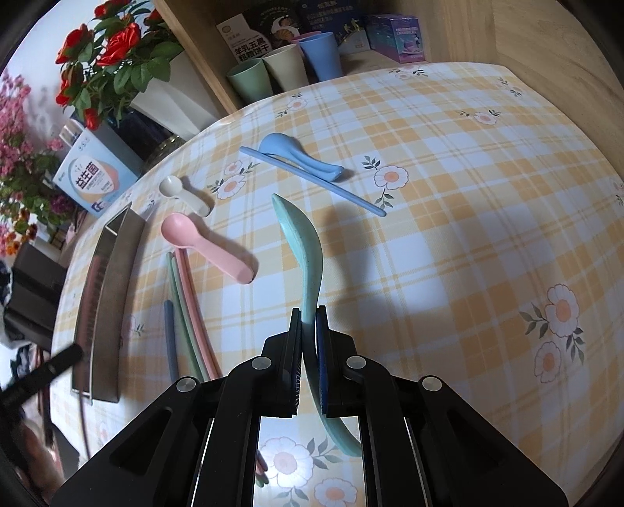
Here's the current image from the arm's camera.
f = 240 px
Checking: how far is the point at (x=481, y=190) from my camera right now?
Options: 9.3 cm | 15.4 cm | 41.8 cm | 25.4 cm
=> 15.4 cm
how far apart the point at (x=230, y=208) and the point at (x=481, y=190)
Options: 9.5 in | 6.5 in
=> 9.5 in
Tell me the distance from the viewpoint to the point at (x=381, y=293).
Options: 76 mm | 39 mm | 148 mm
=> 148 mm
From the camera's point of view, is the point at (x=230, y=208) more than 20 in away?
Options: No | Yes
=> No
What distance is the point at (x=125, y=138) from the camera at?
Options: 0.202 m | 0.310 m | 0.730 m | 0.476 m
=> 0.476 m
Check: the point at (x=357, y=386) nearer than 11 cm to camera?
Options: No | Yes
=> Yes
